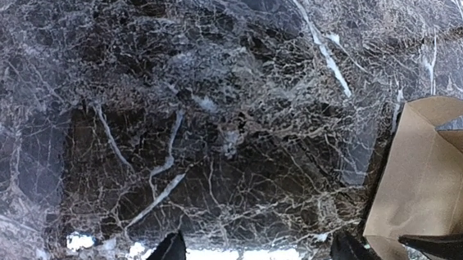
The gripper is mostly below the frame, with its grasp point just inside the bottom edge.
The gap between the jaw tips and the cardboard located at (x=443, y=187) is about 9.4 inches.
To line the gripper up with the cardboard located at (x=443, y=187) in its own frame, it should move 7.5 inches to the right and 3.6 inches down.
